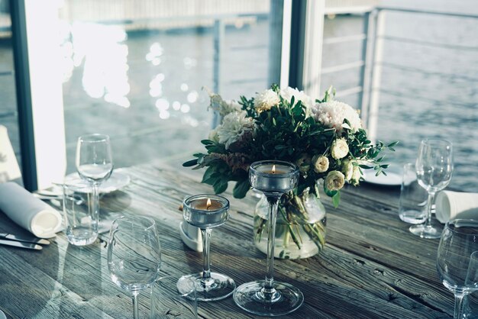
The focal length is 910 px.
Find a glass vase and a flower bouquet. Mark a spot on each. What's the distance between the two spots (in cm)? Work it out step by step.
Glass vase: pixel (292, 226), depth: about 162.9 cm
Flower bouquet: pixel (295, 143), depth: about 156.8 cm
Offset across the image: about 14.7 cm
Depth offset = 162.9 - 156.8 = 6.1 cm
Distance = sqrt(offset across the image^2 + depth offset^2) = sqrt(14.7^2 + 6.1^2) = 15.9 cm
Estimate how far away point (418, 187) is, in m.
1.832
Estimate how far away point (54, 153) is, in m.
2.467
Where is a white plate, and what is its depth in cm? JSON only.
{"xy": [105, 185], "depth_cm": 195.8}
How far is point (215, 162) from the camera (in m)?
1.622
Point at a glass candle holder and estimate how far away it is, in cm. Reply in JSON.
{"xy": [270, 288], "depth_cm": 150.9}
